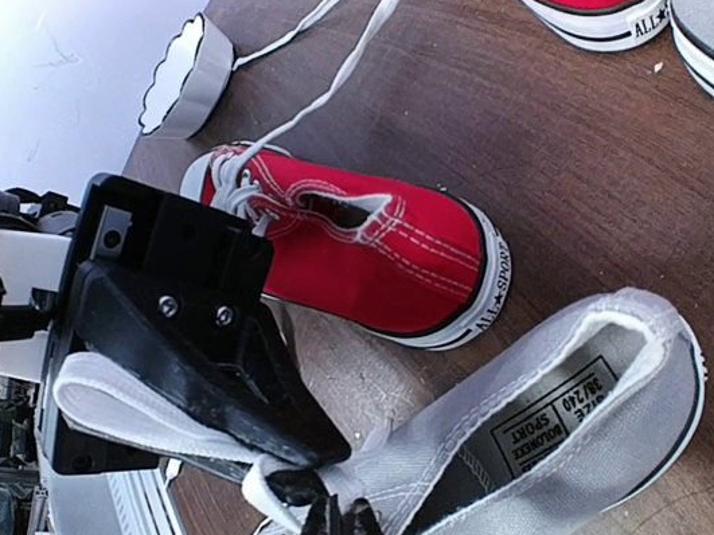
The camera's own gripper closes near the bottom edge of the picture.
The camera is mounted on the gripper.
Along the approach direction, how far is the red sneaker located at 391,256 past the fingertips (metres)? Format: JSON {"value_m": 0.065}
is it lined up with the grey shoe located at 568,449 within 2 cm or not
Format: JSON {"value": false}
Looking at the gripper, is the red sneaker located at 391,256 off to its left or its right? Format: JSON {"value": "right"}
